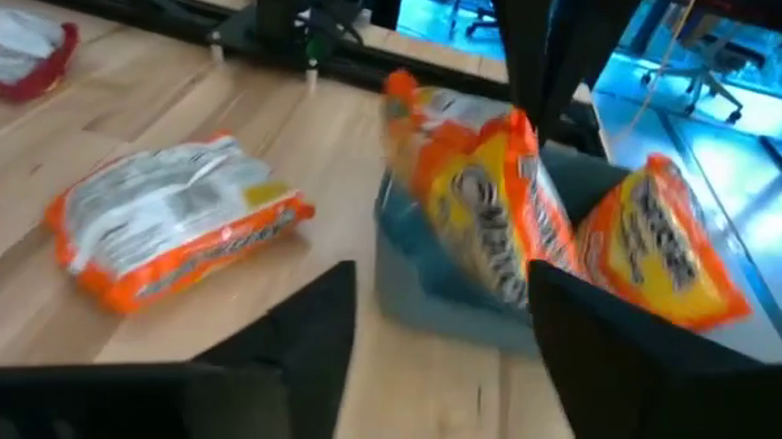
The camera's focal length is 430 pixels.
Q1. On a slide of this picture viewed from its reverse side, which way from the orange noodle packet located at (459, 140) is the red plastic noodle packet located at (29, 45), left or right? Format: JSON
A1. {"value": "right"}

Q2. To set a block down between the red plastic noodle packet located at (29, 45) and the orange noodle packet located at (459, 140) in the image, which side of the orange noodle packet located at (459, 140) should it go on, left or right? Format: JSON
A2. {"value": "left"}

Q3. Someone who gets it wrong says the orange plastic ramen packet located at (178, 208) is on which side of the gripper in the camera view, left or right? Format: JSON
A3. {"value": "right"}

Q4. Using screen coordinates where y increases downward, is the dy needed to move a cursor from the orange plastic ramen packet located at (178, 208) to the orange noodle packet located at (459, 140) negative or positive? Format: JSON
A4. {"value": "negative"}

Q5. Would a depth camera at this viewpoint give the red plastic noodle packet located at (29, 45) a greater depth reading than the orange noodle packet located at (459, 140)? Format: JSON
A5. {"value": "yes"}

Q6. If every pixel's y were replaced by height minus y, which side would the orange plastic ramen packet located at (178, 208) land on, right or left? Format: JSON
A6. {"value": "left"}

